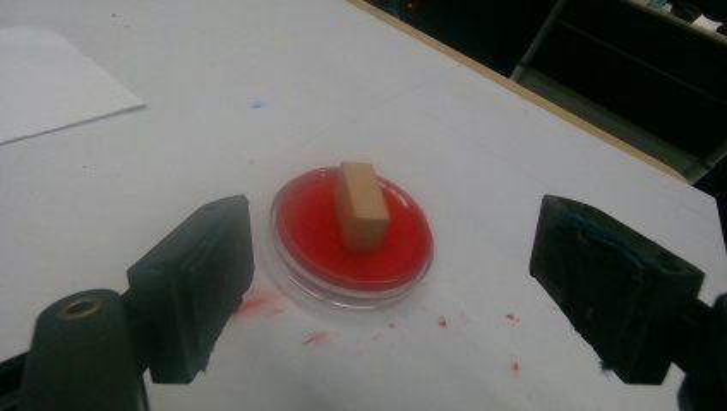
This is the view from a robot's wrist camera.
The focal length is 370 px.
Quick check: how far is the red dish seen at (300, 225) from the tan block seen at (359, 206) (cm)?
about 3.0 cm
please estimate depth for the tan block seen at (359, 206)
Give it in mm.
about 152 mm
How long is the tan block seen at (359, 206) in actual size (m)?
about 0.041 m
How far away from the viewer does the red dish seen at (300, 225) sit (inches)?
about 6.5 in
